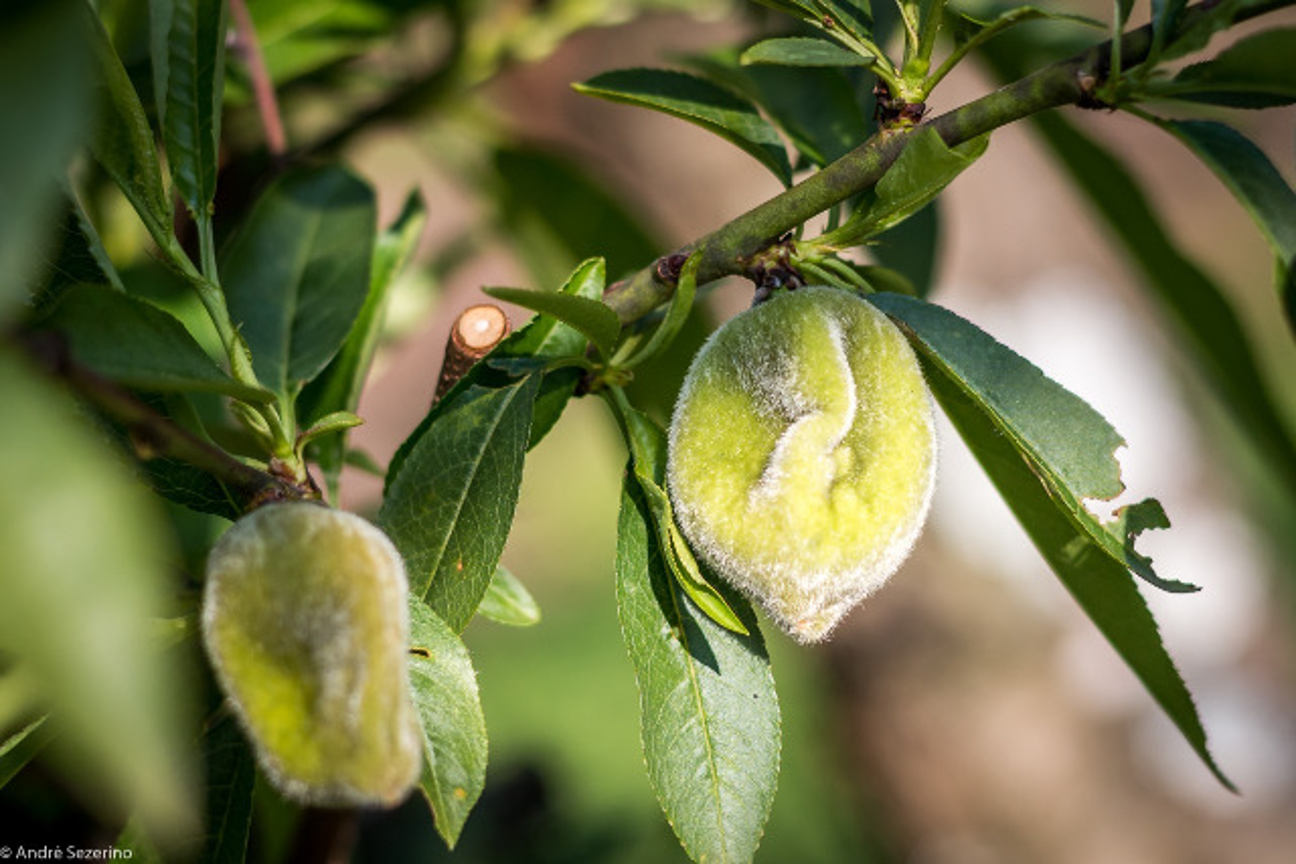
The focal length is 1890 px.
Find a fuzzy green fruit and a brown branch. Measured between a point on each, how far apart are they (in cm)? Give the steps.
Fuzzy green fruit: pixel (804, 454), depth ≈ 23.8 cm
Brown branch: pixel (158, 429), depth ≈ 21.0 cm
Offset in the image plane ≈ 7.4 cm
Depth offset = 23.8 - 21.0 = 2.8 cm
Distance = √(offset in the image plane² + depth offset²) = √(7.4² + 2.8²) = 7.9 cm
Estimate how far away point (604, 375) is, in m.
0.261
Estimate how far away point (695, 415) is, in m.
0.245
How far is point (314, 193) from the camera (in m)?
0.315
